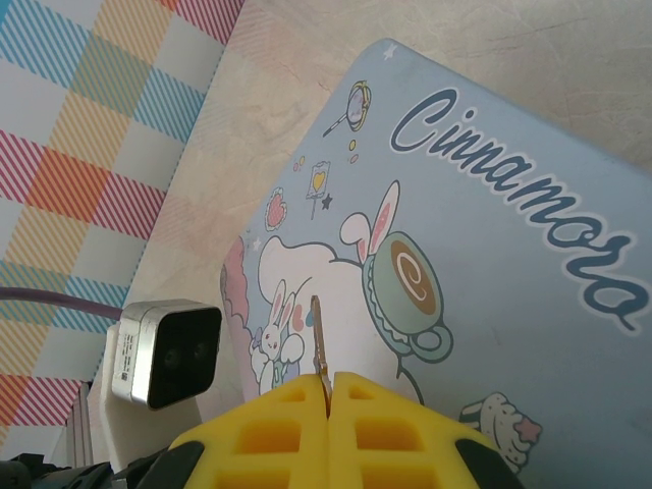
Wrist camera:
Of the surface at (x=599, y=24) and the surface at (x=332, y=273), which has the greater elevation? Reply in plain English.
It's the surface at (x=332, y=273).
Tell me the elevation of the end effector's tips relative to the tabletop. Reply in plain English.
I'd estimate 9.0 cm.
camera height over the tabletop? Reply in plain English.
It's 15.6 cm up.
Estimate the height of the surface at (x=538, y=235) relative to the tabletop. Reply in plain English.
Its height is 7.4 cm.
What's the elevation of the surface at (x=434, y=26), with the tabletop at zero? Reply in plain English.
It's 0.0 cm up.
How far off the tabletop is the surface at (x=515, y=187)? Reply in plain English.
Its height is 7.4 cm.
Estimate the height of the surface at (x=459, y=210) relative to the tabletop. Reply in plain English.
Its height is 7.5 cm.
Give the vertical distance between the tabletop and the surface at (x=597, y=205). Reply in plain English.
It's 7.3 cm up.
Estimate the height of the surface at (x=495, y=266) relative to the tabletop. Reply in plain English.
Its height is 7.4 cm.
